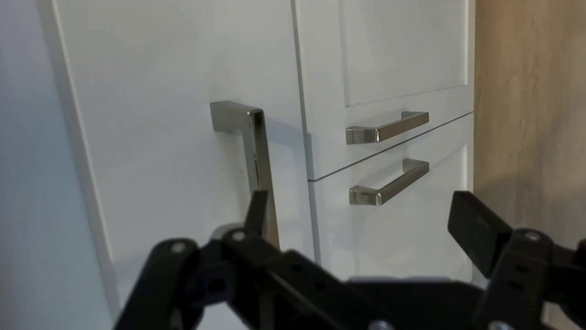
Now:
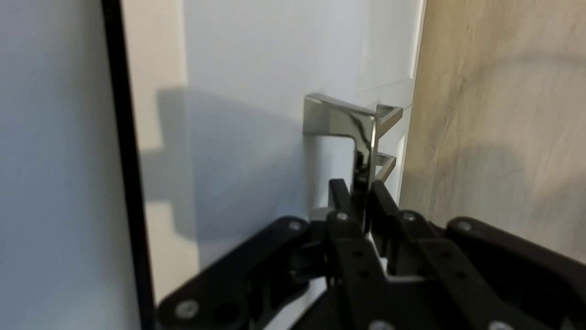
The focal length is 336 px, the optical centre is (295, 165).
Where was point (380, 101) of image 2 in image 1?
[407, 109]
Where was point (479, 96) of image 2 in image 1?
[558, 94]
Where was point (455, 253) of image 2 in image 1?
on the gripper
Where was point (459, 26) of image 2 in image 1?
[522, 23]
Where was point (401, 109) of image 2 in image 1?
[425, 113]
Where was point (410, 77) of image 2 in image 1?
[464, 83]
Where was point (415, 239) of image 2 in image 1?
on the gripper
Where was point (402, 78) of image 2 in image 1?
[448, 85]
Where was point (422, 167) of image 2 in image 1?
[500, 178]
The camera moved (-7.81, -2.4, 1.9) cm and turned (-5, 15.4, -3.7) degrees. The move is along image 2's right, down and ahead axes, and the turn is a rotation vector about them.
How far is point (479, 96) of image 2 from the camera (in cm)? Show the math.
Match in image 1: (558, 94)
Lens distortion: small
Without the rotation = (558, 94) rotated by (5, -15.4, 3.7) degrees = (443, 88)
Parallax in x = 443 - 479 = -36 px
Pixels from centre = 443 - 295 = 148 px
Depth = (focal length * move right - pixels from centre * move ahead) / parallax = (336 * (-7.81) - 148 * 1.9) / (-36) = (-2624.16 - 281.2) / (-36) = -2905.36 / (-36) = 80.7 cm
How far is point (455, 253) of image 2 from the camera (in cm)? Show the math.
Match in image 1: it moves with the camera, so can't triangulate
Depth by eye ≈ 9.8 cm
